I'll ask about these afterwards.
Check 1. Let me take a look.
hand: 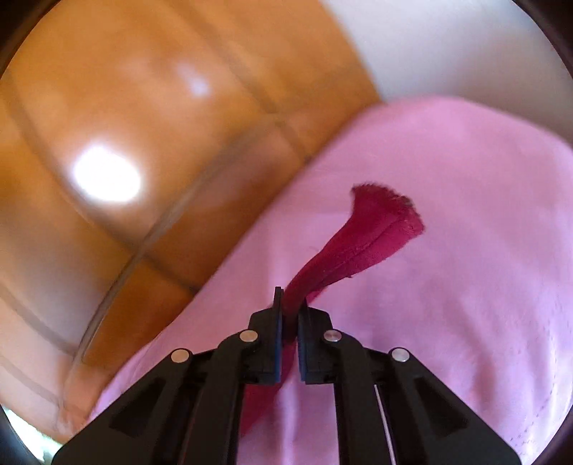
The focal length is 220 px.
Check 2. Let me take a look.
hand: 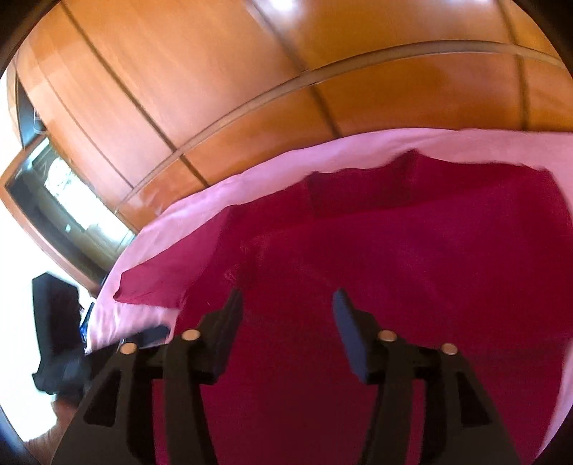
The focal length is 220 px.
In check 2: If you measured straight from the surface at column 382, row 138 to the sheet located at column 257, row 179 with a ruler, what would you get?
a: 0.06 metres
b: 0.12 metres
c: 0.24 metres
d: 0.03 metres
c: 0.24 metres
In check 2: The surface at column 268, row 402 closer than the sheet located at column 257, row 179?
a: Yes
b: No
a: Yes
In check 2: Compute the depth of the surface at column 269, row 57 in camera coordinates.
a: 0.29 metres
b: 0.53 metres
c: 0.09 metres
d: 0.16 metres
a: 0.29 metres
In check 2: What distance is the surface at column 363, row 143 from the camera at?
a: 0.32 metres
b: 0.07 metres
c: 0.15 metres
a: 0.32 metres
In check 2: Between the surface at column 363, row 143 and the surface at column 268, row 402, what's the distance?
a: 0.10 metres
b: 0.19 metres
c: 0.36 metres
c: 0.36 metres
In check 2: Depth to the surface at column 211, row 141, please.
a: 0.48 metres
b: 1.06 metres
a: 0.48 metres
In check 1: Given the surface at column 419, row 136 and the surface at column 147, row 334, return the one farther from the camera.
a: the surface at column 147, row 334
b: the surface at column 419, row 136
a: the surface at column 147, row 334
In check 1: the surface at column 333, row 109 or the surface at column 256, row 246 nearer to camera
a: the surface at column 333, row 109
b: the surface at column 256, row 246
b: the surface at column 256, row 246
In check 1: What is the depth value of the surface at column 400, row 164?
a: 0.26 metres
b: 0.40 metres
a: 0.26 metres
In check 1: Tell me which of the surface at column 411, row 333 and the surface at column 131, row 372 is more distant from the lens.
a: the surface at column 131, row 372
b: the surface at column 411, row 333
a: the surface at column 131, row 372
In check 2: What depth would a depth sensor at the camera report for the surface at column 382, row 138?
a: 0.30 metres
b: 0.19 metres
a: 0.30 metres
